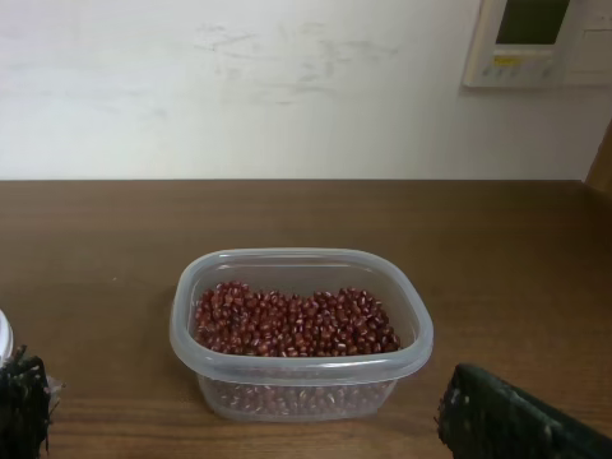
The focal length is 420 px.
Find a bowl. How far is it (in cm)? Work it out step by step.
Pixel: (276, 389)
Endpoints: (170, 335), (432, 335)
Span in the image = 432 - 170 = 262 px
Real span ≈ 15.6 cm
Depth = focal length * real span / span in the image = 420 * 15.6 / 262 = 25.0 cm
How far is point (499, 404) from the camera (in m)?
0.076
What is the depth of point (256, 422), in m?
0.275
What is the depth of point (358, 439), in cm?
26.6
